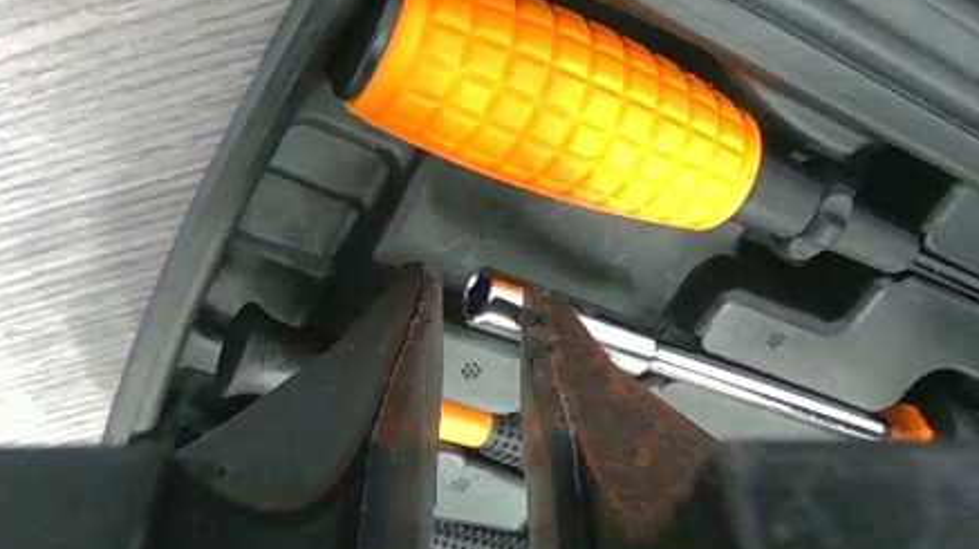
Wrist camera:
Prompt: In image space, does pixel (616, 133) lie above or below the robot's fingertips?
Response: above

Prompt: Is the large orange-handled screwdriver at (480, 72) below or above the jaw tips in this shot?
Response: above

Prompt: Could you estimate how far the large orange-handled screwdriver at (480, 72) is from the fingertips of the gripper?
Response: 3.9 centimetres

